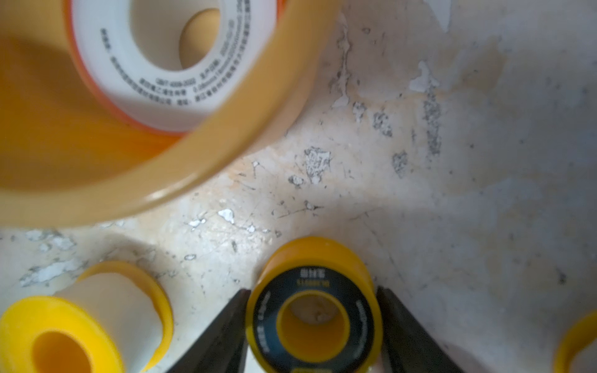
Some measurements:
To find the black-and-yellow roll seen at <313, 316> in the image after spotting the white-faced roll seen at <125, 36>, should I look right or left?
Right.
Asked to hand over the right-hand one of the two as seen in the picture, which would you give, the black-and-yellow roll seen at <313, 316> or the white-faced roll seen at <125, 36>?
The black-and-yellow roll.
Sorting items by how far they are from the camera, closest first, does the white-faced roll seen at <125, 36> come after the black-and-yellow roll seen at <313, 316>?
No.
